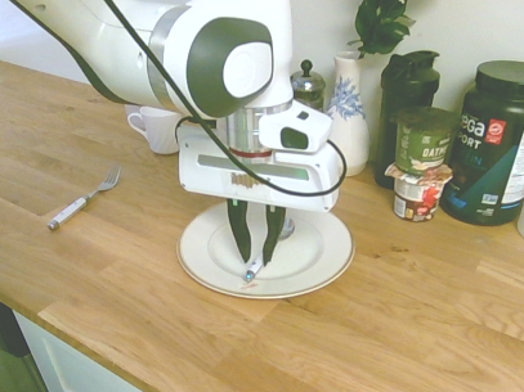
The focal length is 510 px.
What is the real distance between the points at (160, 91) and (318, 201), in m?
0.218
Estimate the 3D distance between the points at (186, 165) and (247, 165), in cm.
8.2
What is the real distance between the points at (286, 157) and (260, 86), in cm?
10.6
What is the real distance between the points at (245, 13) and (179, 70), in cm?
8.3
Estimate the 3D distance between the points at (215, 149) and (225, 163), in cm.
2.1
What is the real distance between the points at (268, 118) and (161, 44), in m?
0.139
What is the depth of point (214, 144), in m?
0.595
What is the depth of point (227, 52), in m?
0.426
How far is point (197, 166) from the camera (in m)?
0.620
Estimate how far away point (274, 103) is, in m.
0.535
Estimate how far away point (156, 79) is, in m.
0.449
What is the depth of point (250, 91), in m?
0.465
